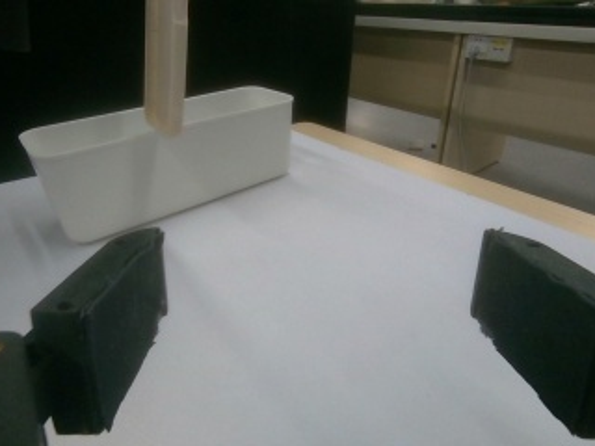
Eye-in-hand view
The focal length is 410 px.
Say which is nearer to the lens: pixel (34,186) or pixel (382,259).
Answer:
pixel (382,259)
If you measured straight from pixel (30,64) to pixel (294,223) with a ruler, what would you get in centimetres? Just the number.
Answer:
72.5
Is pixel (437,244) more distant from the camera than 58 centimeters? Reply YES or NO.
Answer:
NO
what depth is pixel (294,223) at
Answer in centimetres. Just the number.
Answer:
41.4
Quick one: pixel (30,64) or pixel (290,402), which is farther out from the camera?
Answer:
pixel (30,64)
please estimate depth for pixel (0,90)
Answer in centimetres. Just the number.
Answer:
76.8
